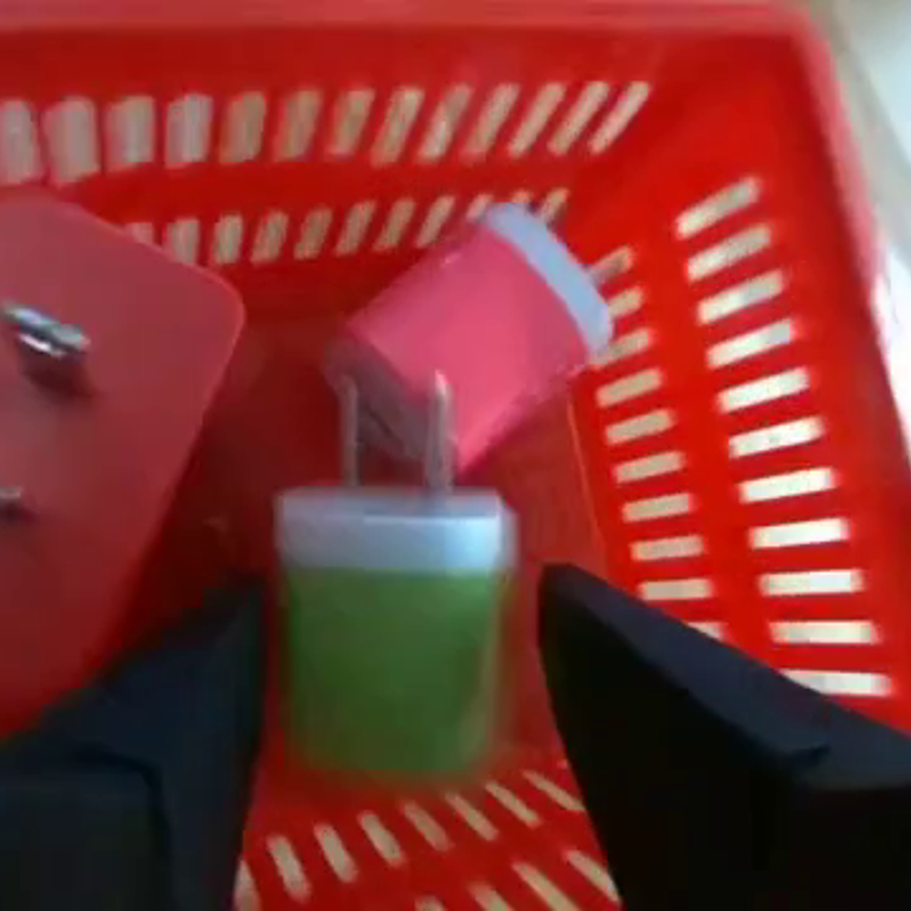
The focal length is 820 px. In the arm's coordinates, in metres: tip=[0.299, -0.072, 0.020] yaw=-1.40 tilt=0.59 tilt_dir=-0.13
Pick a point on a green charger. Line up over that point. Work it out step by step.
Green charger: at (393, 552)
Where the gripper would land: (422, 595)
Gap right in the picture: about -0.007 m
Gap up in the picture: about 0.004 m
Picture right, in the arm's axes = (cos(yaw), sin(yaw)) = (cos(-1.40), sin(-1.40)) = (0.170, -0.985)
Picture up, in the arm's axes = (-sin(yaw), cos(yaw)) = (0.985, 0.170)
Move = gap right * picture right + gap up * picture up = -0.007 * (0.170, -0.985) + 0.004 * (0.985, 0.170) = (0.003, 0.008) m
New position = tip + move = (0.299, -0.072) + (0.003, 0.008) = (0.302, -0.064) m
Length of the move = sqrt(0.003^2 + 0.008^2) = 0.009 m
Already lined up (within 0.02 m)? 0.009 < 0.02, so yes
